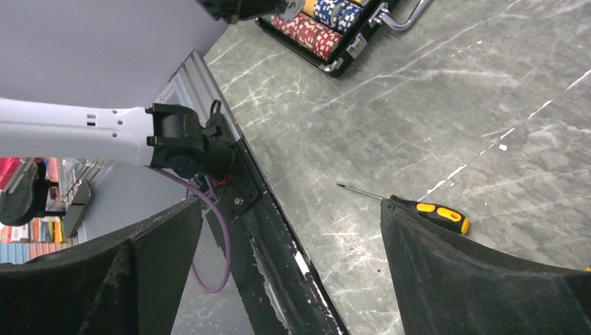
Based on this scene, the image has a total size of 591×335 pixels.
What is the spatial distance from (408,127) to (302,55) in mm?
190

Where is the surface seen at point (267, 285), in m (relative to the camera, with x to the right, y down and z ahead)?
(-0.046, 0.164, 0.418)

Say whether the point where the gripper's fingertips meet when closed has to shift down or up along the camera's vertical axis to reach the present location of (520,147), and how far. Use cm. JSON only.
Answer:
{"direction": "up", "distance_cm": 3.7}

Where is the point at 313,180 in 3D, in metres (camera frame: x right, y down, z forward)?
(0.018, 0.020, 0.423)

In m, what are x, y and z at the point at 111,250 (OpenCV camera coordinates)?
(-0.052, 0.023, 0.082)

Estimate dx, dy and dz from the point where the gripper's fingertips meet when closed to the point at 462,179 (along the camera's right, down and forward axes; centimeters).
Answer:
(17.9, -0.4, 17.3)

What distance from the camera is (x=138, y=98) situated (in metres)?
0.689

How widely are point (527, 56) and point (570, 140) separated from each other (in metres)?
0.100

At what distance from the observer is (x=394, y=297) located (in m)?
0.332

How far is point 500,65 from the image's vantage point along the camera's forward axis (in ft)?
1.073

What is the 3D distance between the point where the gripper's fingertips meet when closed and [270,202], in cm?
30.7

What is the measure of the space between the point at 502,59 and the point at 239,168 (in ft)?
1.241

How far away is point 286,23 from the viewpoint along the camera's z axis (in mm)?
458

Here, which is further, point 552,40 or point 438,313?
point 552,40

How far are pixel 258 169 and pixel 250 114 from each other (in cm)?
10.4

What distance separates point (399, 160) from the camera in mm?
363

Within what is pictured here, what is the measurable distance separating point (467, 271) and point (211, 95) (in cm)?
58.7

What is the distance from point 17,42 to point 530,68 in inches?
29.66

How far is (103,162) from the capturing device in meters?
0.756

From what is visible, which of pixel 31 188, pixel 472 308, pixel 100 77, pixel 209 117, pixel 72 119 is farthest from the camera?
pixel 31 188

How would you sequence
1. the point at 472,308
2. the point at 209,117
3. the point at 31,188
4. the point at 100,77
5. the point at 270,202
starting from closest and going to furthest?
the point at 472,308 < the point at 270,202 < the point at 209,117 < the point at 100,77 < the point at 31,188

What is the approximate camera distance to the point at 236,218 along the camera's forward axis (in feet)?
1.559

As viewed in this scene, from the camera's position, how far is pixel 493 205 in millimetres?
301

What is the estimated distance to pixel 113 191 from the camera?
708mm

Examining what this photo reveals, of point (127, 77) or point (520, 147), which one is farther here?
point (127, 77)

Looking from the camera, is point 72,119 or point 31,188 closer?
point 72,119

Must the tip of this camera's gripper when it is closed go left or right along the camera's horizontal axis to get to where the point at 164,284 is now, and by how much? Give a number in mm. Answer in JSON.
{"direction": "left", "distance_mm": 44}
